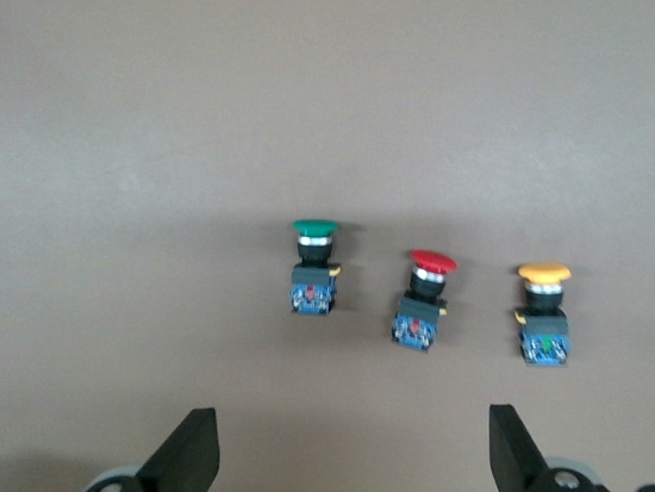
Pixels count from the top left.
The axial distance from the jaws to the green-capped button is twenty-two centimetres.
Measured against the claw, the green-capped button lies left.
To line up on the green-capped button, the camera view shows the gripper should go up.
